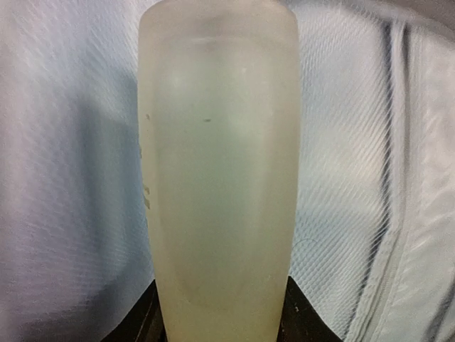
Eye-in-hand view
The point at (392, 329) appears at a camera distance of 14.2 cm.
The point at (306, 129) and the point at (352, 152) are 3.6 cm apart.
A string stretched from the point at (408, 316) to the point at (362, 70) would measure 21.1 cm.
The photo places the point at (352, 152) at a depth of 14.0 cm.
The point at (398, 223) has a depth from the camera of 14.0 cm.
